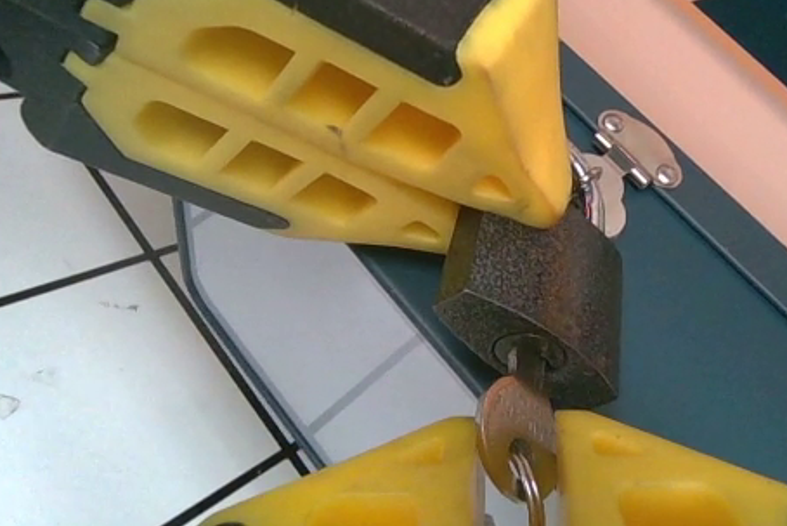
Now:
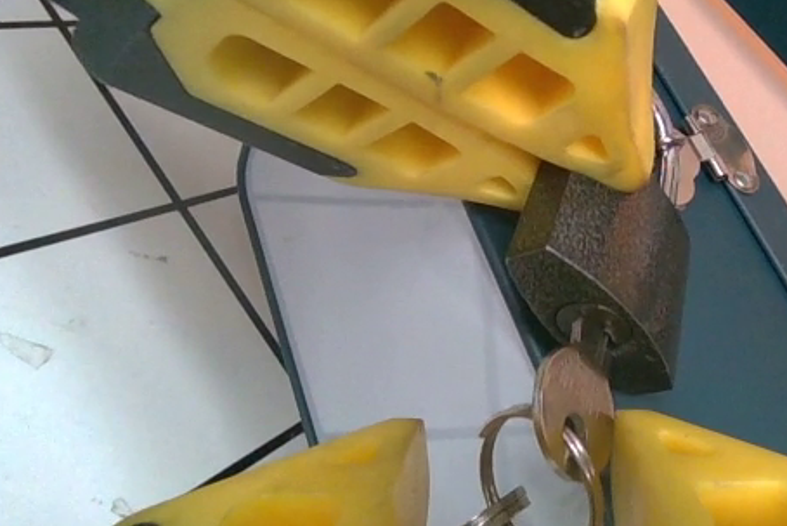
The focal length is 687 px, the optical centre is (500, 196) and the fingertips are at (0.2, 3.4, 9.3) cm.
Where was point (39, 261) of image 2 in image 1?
[10, 316]
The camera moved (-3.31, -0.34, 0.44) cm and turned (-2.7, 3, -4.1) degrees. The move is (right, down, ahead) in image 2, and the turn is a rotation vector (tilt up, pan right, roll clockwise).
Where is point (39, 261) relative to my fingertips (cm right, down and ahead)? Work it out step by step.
Match in image 1: (10, 316)
Lens distortion: small
Without the rotation = (10, 316) rotated by (2.7, -3, 4.1) degrees = (-50, 249)
Parallax in x = -50 - 39 = -89 px
Pixels from centre = -50 - 500 = -550 px
Depth = (focal length * move right - pixels from centre * move ahead) / parallax = (687 * (-3.31) - (-550) * 0.44) / (-89) = (-2273.97 - (-242)) / (-89) = -2031.97 / (-89) = 22.8 cm
Right of the camera ≈ -15.5 cm
Down from the camera ≈ 2.2 cm
From the fingertips = (right, down, depth) - fingertips = (-15.5, 2.2, 22.8) - (0.2, 3.4, 9.3) = (-15.7, -1.2, 13.5) cm
Between the fingers? no
